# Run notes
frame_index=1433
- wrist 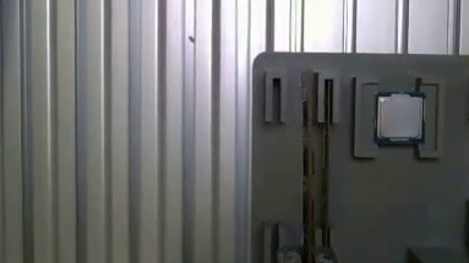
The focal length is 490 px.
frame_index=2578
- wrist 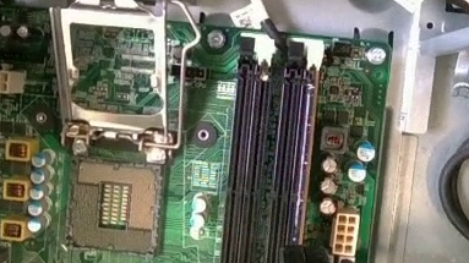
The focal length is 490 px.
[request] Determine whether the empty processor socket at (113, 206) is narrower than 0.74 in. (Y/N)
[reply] N
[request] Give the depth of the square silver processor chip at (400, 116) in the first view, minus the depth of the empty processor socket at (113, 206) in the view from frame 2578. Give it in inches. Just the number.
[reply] 4.8
